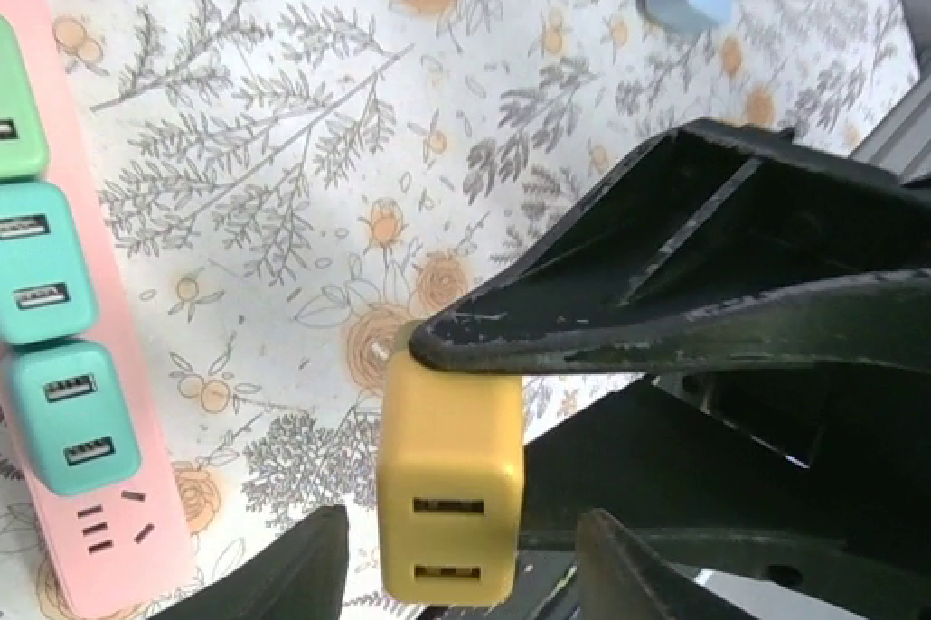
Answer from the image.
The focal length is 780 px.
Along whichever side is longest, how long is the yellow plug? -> 4.5 cm
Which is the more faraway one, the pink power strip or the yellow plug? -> The pink power strip
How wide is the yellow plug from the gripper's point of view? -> 2.5 cm
